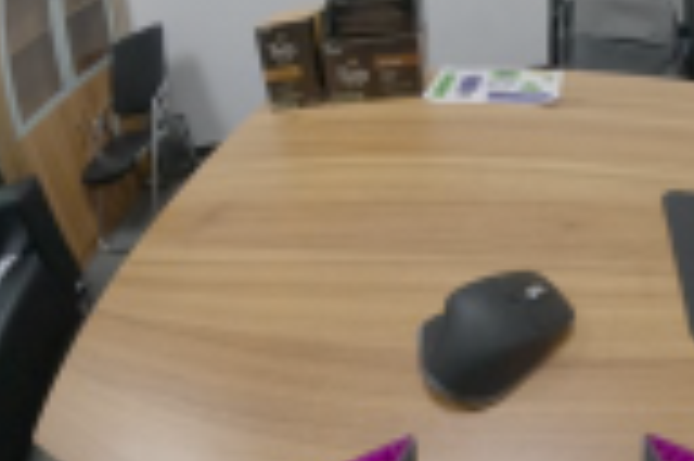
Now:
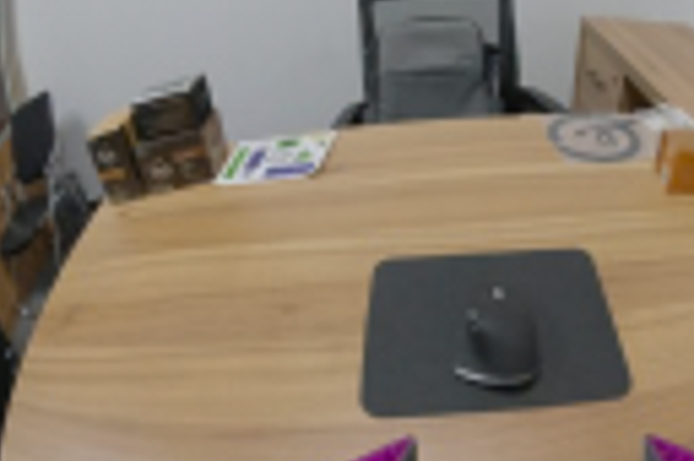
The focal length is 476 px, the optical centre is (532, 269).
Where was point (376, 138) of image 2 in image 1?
[609, 83]
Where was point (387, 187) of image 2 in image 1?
[641, 127]
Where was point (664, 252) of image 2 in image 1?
out of view
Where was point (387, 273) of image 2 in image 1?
[678, 204]
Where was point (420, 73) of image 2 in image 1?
[613, 41]
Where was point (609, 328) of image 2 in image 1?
out of view
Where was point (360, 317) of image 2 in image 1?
[661, 243]
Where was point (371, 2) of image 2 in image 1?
out of view
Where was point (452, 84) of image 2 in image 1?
[646, 56]
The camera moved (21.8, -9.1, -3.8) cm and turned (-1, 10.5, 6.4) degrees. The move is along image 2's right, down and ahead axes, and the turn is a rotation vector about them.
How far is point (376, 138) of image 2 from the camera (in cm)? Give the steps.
In image 1: (609, 83)
Lens distortion: too large to triangulate
Depth by eye ≈ 75.7 cm
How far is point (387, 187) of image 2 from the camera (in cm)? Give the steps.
In image 1: (641, 127)
Lens distortion: too large to triangulate
Depth by eye ≈ 65.2 cm
